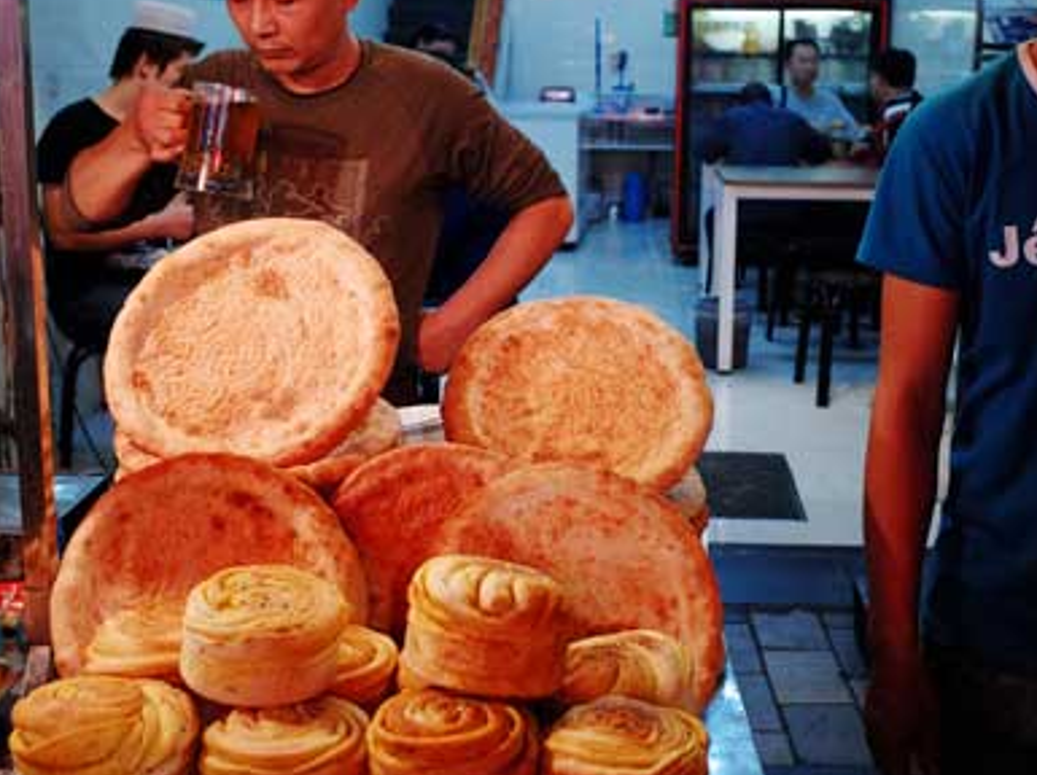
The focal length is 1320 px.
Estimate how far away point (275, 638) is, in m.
1.03
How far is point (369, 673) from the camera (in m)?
1.11
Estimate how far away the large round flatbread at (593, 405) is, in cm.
149.9
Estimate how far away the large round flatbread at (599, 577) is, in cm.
125.7
